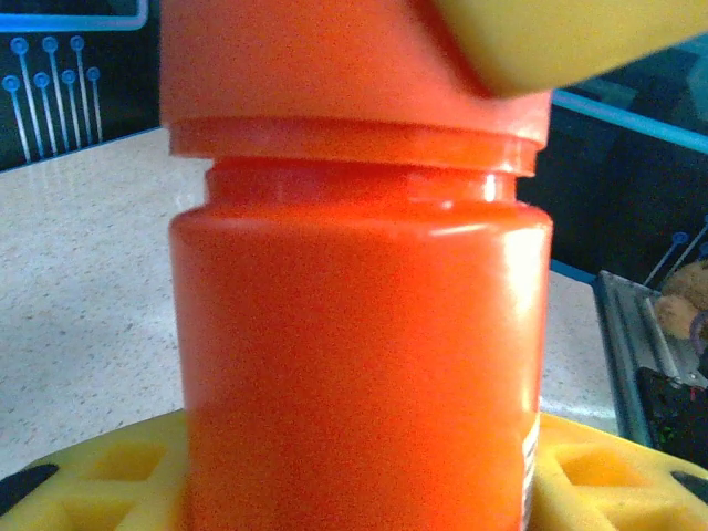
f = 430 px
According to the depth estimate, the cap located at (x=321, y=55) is 4.1 cm from the camera.
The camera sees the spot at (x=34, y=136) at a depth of 54.0 cm.
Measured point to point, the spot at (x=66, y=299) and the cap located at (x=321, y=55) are 40.4 cm apart.
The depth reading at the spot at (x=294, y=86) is 4.2 cm.
